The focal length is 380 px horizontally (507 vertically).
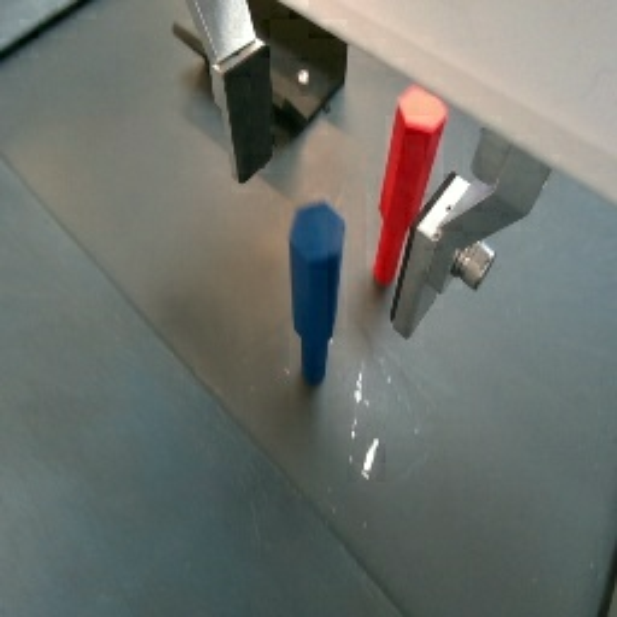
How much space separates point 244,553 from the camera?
6.15 inches

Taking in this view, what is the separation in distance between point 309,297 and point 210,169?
17.7cm

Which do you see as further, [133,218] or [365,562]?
[133,218]

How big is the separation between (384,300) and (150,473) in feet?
0.526

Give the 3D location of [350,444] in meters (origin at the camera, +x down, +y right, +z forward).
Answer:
(0.058, 0.028, 0.213)

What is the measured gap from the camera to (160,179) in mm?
293

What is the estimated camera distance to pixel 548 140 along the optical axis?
0.201 feet

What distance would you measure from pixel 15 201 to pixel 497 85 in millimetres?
306

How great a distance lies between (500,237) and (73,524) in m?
0.279

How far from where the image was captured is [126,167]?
0.980ft

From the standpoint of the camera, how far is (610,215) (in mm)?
276

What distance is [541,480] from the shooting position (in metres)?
0.204

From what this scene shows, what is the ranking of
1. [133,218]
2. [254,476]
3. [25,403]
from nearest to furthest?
[25,403], [254,476], [133,218]

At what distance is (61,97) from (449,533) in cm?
39.6

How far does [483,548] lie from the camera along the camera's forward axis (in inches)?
7.55

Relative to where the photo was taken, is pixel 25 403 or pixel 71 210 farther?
pixel 71 210

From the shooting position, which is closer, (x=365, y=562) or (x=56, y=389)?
(x=56, y=389)

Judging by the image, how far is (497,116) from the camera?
6.5 centimetres

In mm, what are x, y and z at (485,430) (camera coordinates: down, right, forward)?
(53, 106, 215)

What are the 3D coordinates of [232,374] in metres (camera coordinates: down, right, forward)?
(0.031, -0.042, 0.230)

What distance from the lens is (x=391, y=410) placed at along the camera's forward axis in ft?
0.723

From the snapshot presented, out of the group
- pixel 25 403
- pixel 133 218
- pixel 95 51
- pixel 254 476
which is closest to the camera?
pixel 25 403

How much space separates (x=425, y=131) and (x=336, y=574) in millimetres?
157
